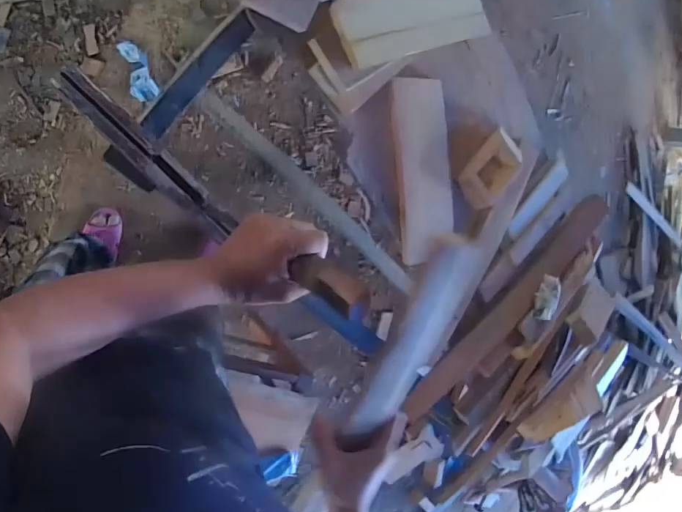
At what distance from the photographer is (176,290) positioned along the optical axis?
1.080ft

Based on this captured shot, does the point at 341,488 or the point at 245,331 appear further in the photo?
the point at 245,331

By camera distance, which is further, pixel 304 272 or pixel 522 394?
pixel 522 394

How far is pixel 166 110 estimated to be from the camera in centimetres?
50.0

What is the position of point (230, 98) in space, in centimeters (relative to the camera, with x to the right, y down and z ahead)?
(-28.5, -43.8, 116.0)

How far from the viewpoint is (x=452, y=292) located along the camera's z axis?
1.233 feet

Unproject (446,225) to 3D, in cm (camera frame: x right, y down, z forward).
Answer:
(17.2, -5.1, 72.0)

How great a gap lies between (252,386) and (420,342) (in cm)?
60.3

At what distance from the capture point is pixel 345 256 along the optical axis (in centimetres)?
142.9

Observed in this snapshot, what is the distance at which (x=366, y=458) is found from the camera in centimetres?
41.5

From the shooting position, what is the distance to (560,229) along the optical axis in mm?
854

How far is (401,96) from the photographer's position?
0.625 m

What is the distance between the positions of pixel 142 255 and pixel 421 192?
0.816 m

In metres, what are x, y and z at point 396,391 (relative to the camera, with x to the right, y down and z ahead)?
(0.054, 0.124, 0.406)

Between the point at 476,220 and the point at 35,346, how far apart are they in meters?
0.691

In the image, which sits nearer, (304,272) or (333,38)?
(304,272)

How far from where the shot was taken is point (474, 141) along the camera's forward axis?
29.07 inches

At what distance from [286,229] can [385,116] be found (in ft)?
1.011

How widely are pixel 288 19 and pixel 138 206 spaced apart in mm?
780

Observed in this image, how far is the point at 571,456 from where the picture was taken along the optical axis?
1779 mm

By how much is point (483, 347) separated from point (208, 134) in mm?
866

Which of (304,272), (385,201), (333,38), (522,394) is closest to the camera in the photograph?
(304,272)

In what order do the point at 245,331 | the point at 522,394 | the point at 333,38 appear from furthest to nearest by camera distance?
1. the point at 245,331
2. the point at 522,394
3. the point at 333,38
